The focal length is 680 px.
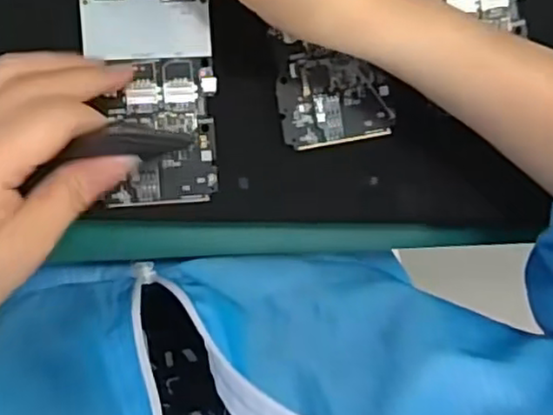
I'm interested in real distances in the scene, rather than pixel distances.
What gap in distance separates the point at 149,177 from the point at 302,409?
0.145 m

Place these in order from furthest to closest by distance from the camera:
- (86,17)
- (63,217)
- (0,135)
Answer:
(86,17)
(63,217)
(0,135)

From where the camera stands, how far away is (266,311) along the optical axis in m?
0.350

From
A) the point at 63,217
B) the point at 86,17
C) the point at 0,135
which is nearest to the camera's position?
the point at 0,135

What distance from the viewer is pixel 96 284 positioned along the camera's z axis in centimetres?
34.2

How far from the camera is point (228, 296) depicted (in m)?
0.359

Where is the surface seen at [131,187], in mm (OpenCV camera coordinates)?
(-77, -11, 355)

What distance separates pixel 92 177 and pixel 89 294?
3.16 inches

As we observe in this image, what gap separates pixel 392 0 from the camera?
0.317 meters

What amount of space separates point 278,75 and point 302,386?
16.8 centimetres

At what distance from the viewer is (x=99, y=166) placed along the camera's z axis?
283 mm

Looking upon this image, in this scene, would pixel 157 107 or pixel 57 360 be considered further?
pixel 157 107

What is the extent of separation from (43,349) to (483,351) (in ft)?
0.659

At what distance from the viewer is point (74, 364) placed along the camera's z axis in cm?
29.7

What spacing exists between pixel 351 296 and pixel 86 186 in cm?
15.4

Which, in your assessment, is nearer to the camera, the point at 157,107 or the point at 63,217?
the point at 63,217

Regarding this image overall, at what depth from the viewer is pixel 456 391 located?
11.60 inches

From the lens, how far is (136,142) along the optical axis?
0.959ft

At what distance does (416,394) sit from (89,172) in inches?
6.54

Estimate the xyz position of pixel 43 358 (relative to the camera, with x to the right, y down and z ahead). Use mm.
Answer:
(-106, 69, 304)

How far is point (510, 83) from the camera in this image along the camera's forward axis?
13.31 inches

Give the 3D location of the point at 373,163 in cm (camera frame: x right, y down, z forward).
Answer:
(5.5, -2.5, 38.8)
